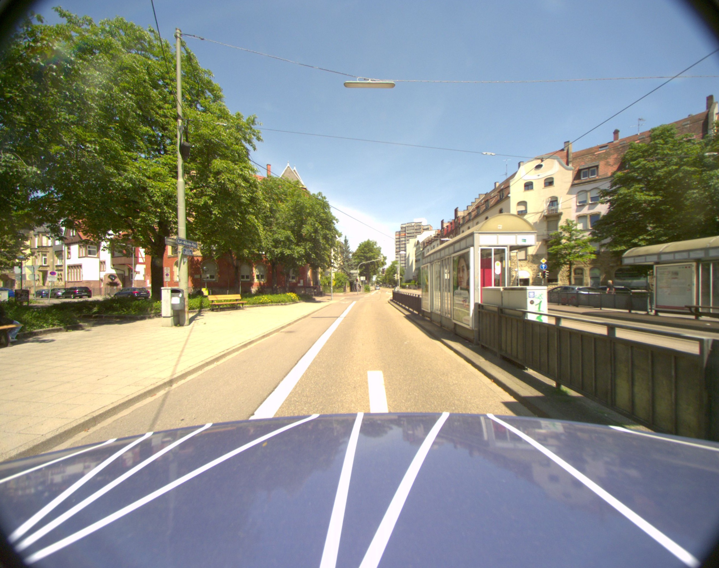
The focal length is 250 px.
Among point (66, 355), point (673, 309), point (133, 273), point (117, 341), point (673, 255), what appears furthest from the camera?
point (133, 273)

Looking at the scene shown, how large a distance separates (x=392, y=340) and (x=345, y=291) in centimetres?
3773

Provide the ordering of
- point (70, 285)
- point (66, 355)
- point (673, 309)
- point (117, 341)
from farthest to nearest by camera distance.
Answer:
1. point (70, 285)
2. point (673, 309)
3. point (117, 341)
4. point (66, 355)

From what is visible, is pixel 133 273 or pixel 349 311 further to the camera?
pixel 133 273

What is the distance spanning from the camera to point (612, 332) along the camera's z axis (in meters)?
8.44

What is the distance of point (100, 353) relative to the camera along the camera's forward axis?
19.0ft

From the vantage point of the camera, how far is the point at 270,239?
20.3 m

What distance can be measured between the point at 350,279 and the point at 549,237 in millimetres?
35851

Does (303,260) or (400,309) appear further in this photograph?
(303,260)

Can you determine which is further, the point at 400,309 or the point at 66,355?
the point at 400,309

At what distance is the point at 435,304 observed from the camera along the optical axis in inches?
356

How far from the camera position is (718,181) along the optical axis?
582 inches

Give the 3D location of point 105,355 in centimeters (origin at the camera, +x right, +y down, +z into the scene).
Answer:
(-568, 152, 562)

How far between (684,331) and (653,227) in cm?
1588

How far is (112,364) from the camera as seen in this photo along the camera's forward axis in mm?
5077

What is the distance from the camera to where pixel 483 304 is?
211 inches

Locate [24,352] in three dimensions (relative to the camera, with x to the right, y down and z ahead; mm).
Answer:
(-7489, 1449, 5615)

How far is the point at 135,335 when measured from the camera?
25.4 feet

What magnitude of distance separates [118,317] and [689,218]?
33910 millimetres

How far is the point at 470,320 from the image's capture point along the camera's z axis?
5.62 m

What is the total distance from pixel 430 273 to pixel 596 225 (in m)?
23.5

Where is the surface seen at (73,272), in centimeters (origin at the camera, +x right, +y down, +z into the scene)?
(-4864, -241, 4265)

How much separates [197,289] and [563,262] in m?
45.0
